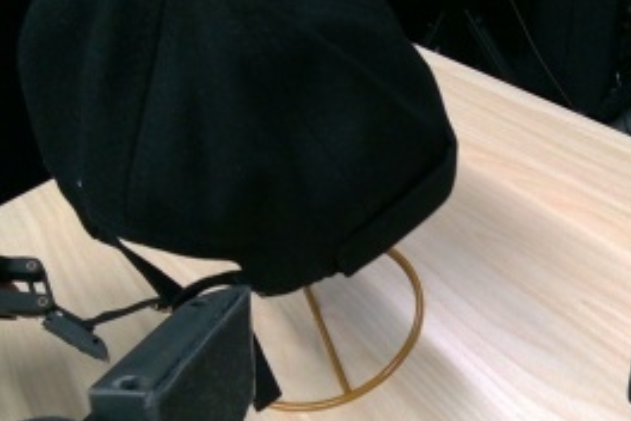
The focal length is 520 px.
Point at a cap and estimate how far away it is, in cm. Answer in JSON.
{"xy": [233, 123], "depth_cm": 18.5}
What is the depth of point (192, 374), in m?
0.071
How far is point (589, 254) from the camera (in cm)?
38.5
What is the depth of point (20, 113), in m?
1.037
